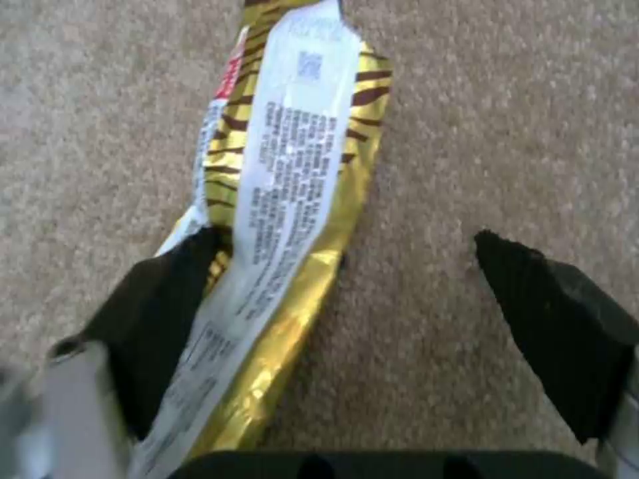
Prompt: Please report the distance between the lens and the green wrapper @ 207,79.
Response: I can't see the green wrapper here.

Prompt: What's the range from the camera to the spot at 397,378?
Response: 12.6 centimetres

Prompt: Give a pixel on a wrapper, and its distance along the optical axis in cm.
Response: 286,192, 11.8 centimetres

